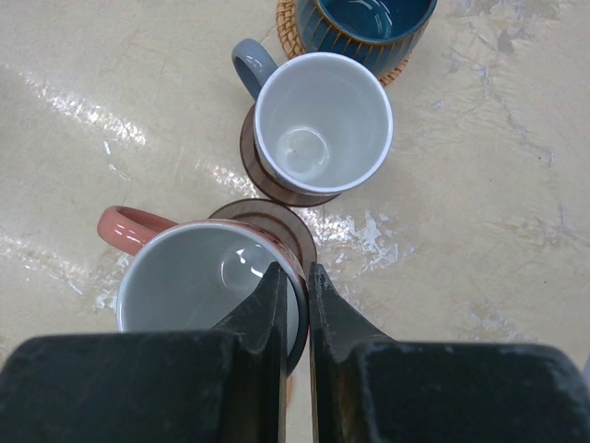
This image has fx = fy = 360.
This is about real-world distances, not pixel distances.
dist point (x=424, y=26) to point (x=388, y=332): 21.3 cm
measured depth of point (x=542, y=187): 30.1 cm
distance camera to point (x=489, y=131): 29.3 cm
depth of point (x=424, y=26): 21.2 cm
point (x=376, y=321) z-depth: 28.0 cm
